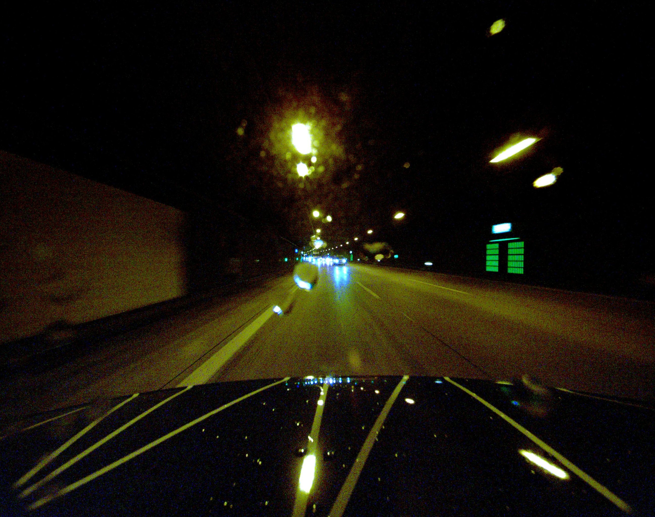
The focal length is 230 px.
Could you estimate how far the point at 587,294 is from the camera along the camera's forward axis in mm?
8246

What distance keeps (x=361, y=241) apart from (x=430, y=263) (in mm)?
28735

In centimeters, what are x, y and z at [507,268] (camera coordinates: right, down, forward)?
(1064, 44, 1367)

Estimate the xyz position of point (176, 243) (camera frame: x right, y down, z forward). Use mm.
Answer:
(-5517, -639, 8313)

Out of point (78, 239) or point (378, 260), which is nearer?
point (78, 239)

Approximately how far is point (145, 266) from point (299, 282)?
32.6 ft

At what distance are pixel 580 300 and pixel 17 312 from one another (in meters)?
13.8

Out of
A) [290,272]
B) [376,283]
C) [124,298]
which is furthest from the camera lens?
[290,272]

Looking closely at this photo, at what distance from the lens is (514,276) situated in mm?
13032

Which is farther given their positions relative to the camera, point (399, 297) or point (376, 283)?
point (376, 283)

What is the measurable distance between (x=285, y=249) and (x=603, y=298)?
29.0 meters

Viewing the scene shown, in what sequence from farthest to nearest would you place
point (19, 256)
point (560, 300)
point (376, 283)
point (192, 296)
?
point (376, 283) > point (192, 296) > point (560, 300) > point (19, 256)

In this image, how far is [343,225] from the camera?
81.1 ft

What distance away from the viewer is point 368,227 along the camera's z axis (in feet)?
86.3

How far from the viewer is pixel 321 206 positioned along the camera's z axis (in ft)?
50.9

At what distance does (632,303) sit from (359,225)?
19406 millimetres

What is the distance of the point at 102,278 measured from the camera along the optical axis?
5.59 m

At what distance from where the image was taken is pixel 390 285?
1245 cm

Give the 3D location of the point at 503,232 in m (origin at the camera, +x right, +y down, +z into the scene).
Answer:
(10.22, -1.65, 13.50)

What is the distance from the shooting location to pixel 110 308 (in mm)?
5773

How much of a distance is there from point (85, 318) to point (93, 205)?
2610mm

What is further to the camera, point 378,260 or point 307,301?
point 378,260

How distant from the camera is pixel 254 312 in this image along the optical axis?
7478mm
